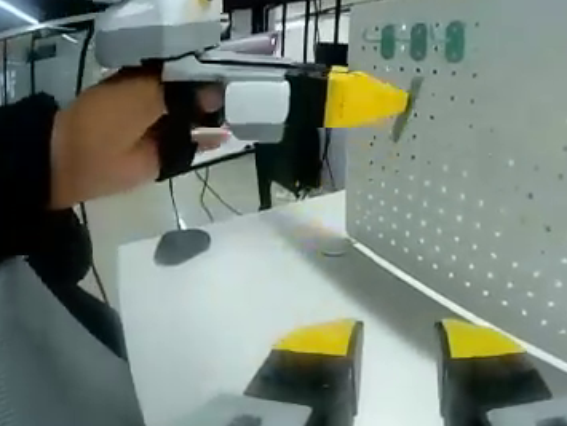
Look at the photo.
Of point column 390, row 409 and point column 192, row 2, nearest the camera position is point column 192, row 2.
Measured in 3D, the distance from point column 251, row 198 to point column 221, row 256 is 2267 mm.
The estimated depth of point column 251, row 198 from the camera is 2802 mm.
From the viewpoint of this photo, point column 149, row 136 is 196 mm away.
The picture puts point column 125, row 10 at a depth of 140 mm.
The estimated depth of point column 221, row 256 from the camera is 549 mm.
